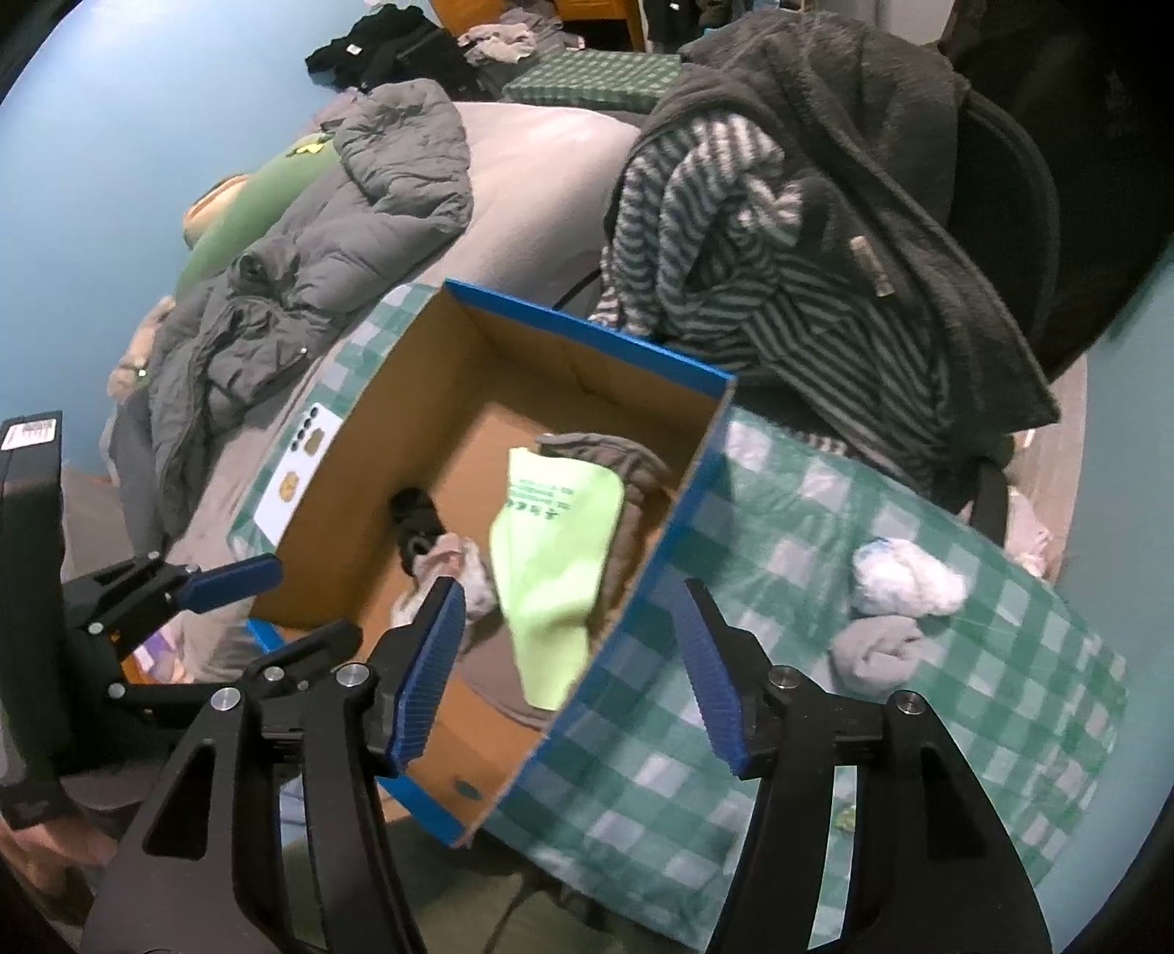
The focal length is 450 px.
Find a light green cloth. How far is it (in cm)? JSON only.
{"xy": [552, 531], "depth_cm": 27.7}
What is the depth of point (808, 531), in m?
0.289
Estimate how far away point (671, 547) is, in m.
0.306
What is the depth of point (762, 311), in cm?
44.9
